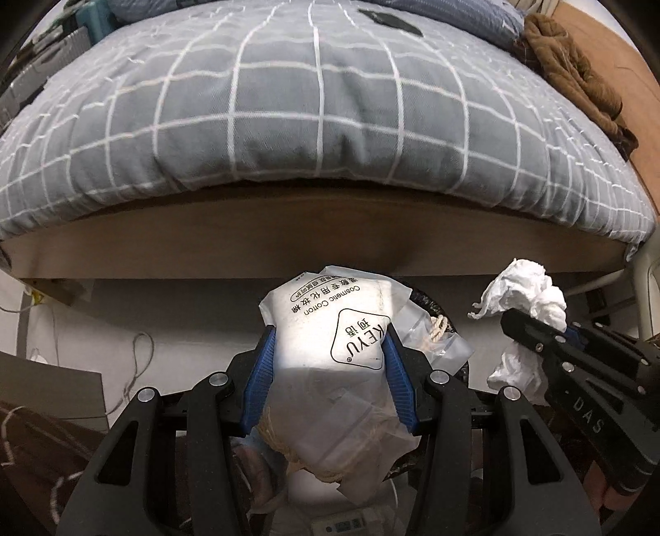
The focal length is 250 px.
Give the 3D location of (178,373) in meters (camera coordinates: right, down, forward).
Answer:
(-0.349, 0.240, 0.486)

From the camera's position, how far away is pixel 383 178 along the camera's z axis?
0.153 metres

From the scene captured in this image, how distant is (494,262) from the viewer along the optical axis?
0.330m

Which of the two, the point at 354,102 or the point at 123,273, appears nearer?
the point at 354,102

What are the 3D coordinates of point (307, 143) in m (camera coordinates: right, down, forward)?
(-0.011, -0.069, 0.125)

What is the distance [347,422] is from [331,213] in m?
0.164

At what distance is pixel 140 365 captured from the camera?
477 mm

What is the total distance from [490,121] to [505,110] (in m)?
0.028

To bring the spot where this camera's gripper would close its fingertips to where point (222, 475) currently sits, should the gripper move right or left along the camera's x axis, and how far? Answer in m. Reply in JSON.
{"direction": "left", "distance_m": 0.023}

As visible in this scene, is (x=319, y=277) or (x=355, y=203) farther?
(x=355, y=203)

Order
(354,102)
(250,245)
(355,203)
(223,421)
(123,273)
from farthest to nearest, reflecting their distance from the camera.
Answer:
(123,273), (250,245), (355,203), (354,102), (223,421)

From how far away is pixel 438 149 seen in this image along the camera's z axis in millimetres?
131

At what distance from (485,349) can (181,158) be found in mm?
759

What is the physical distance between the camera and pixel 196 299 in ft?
1.837

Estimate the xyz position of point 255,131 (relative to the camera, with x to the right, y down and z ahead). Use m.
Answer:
(-0.038, -0.074, 0.116)

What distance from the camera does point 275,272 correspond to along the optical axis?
0.319m

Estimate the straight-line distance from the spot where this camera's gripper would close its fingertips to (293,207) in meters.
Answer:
0.113

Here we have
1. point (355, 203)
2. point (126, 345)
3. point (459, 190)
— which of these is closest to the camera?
point (459, 190)

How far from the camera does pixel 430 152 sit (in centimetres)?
13.3

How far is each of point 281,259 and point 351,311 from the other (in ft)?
0.634

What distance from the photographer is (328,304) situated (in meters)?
0.109

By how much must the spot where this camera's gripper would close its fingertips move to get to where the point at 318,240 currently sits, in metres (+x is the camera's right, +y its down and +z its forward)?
(-0.009, -0.065, 0.120)

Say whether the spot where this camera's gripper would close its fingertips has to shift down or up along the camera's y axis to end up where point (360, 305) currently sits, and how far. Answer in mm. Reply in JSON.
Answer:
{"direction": "up", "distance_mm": 20}

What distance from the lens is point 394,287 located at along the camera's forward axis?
0.122 meters

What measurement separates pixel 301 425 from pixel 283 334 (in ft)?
0.129

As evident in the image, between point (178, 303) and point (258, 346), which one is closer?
point (258, 346)

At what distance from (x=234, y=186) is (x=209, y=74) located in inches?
3.62
